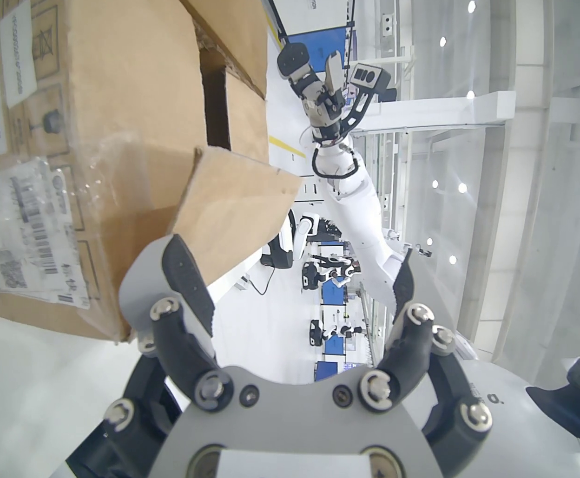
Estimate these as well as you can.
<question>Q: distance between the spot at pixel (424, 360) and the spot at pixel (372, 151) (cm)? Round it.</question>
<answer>740 cm</answer>
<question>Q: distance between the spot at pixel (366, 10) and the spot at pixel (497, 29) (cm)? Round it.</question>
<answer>264 cm</answer>
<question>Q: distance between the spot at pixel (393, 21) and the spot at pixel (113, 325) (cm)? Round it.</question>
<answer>698 cm</answer>
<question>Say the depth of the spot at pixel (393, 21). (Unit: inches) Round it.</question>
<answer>178 in</answer>
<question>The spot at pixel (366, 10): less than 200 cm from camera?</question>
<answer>no</answer>
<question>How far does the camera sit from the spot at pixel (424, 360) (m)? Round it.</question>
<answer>0.07 m</answer>
